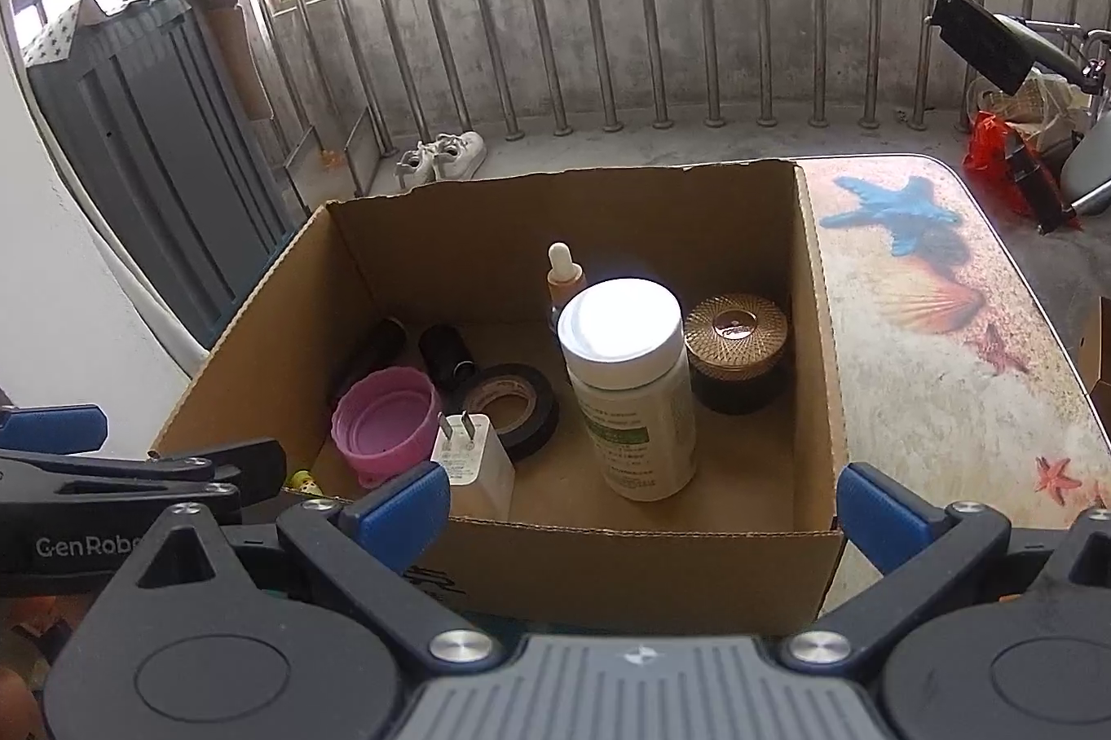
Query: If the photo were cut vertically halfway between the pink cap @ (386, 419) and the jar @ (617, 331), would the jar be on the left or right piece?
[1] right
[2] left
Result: 1
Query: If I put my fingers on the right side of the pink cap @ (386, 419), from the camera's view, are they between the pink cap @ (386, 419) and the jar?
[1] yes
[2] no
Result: 1
